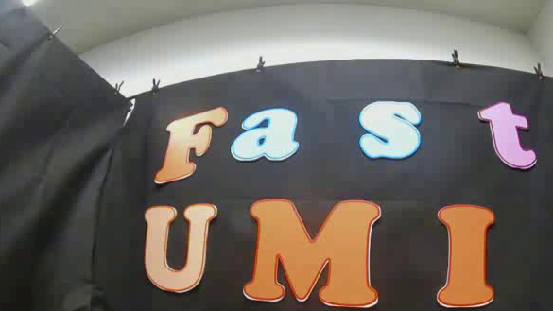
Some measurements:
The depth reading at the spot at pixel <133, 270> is 0.99 metres.
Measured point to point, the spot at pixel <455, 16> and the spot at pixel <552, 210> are 1.28 metres apart.
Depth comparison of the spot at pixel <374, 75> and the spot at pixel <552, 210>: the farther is the spot at pixel <374, 75>.
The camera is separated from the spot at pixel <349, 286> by 0.68 metres.
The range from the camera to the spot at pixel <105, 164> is 1.32 metres.
